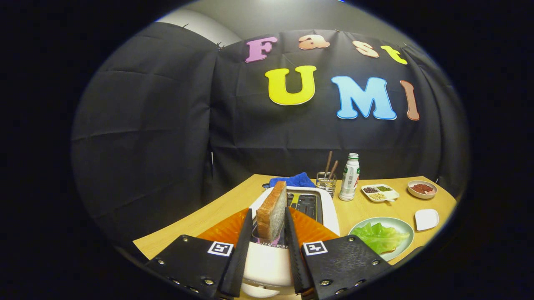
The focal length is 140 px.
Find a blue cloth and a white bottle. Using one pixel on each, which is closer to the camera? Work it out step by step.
Blue cloth: at (299, 180), depth ≈ 52.7 cm
White bottle: at (351, 172), depth ≈ 42.9 cm
Depths: 42.9 < 52.7
Answer: white bottle
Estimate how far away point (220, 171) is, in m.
0.98
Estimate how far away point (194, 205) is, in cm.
83.5
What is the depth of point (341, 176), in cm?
68.1
